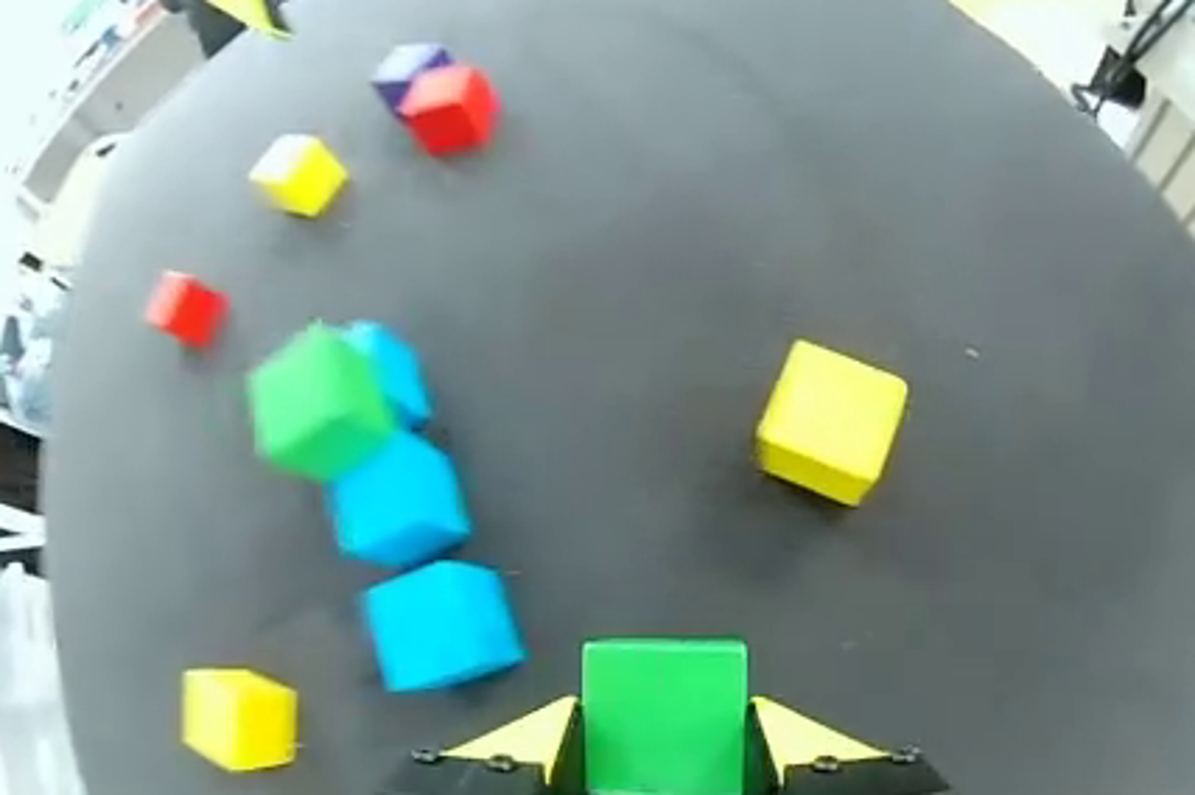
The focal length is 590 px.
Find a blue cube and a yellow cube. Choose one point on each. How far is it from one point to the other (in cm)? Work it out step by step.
Blue cube: pixel (446, 631), depth ≈ 14.8 cm
Yellow cube: pixel (832, 415), depth ≈ 14.4 cm
Difference across the image ≈ 11.6 cm
Depth difference = 14.8 − 14.4 = 0.4 cm
Total distance = √(difference across the image² + depth difference²) = √(11.6² + 0.4²) = 11.6 cm
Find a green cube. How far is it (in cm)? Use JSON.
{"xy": [664, 701], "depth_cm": 10.0}
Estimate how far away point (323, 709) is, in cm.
17.8
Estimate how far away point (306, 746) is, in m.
0.176
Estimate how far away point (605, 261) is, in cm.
20.2
